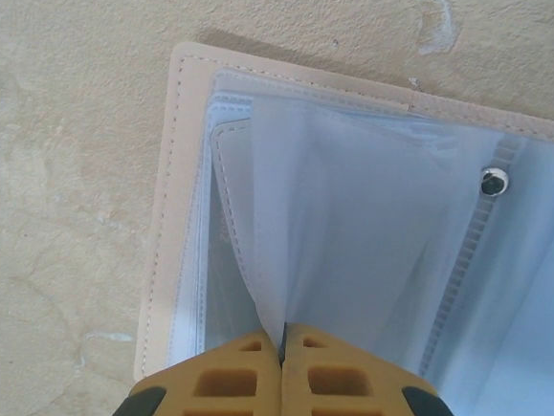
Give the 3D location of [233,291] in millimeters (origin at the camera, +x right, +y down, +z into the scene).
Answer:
(-13, 25, 112)

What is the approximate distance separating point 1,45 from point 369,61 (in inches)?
4.27

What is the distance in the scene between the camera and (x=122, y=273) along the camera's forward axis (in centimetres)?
12.1

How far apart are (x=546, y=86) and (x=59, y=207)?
0.138 m

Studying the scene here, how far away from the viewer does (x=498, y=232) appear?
9.1 cm

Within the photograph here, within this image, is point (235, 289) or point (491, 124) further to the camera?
point (235, 289)

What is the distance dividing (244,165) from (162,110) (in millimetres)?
28

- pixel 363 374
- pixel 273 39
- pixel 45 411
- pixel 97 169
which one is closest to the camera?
pixel 363 374

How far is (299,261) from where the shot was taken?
10.2 cm

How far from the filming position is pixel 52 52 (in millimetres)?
110

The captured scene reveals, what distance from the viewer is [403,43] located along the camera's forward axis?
8.7 cm

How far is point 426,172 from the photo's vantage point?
0.299ft

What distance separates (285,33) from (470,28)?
0.042m

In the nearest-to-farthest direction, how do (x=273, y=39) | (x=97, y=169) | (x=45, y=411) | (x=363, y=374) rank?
(x=363, y=374) < (x=273, y=39) < (x=97, y=169) < (x=45, y=411)

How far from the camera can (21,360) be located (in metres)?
0.142

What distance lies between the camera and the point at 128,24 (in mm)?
102

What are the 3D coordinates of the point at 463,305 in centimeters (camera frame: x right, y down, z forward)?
(4.9, 2.5, 9.7)

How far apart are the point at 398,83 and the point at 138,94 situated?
7.0 cm

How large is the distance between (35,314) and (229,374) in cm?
10.0

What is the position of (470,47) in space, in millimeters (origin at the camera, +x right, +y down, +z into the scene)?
(43, -36, 83)

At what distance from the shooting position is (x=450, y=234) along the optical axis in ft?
0.308

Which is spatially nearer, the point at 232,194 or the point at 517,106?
the point at 517,106

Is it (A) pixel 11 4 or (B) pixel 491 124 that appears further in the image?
(A) pixel 11 4
